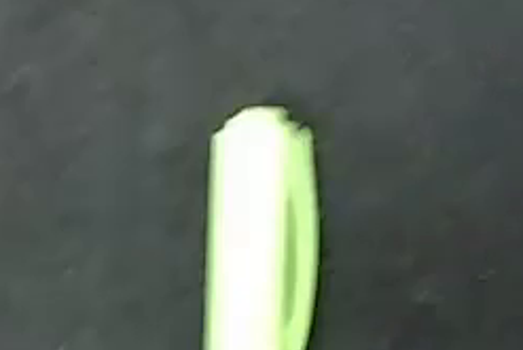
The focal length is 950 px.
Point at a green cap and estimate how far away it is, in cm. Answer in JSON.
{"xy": [259, 238], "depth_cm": 14.9}
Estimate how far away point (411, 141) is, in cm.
15.6
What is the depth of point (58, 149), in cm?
16.1
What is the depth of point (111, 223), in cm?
16.0
